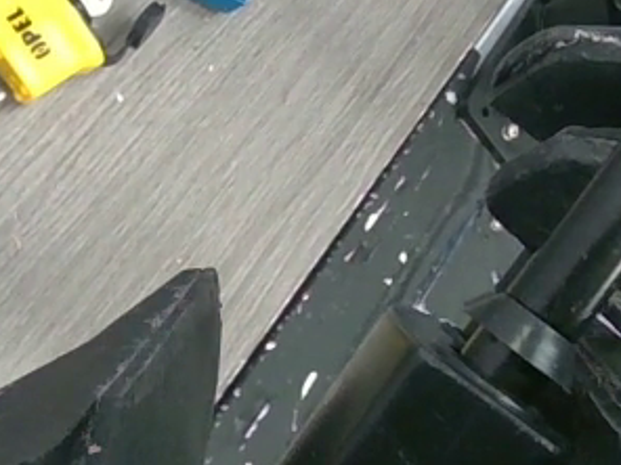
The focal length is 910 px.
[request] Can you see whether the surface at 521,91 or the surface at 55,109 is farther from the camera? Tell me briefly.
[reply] Looks like the surface at 55,109.
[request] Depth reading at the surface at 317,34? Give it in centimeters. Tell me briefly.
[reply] The surface at 317,34 sits about 47.2 cm away.
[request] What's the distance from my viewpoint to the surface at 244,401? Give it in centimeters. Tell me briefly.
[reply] Roughly 43.7 cm from the viewpoint.
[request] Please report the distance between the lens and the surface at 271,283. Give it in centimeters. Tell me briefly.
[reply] About 44.9 cm from the camera.
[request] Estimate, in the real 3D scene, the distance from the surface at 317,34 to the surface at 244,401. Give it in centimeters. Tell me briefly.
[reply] approx 19.0 cm
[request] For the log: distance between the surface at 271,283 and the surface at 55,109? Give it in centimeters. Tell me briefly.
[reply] Looks like 13.2 cm.
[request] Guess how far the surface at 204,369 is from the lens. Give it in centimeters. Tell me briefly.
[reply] I'd say 13.0 cm.
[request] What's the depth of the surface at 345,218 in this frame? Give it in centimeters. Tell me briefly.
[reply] That's 47.7 cm.
